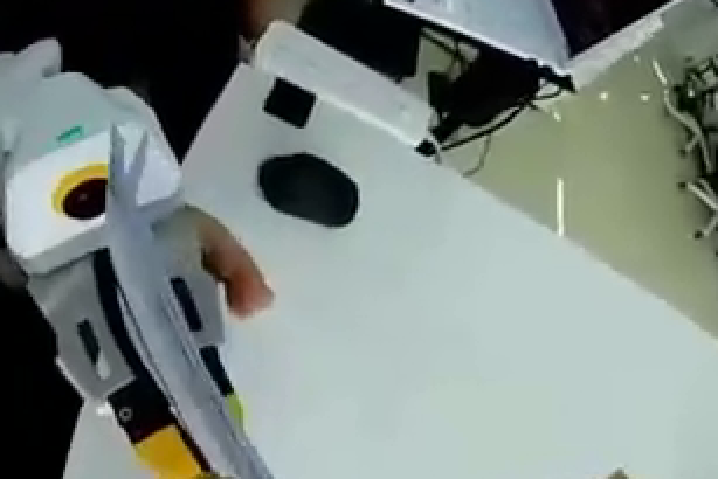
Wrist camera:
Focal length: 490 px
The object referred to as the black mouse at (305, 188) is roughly 10.4 cm long.
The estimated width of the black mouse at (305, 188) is 6.0 cm.
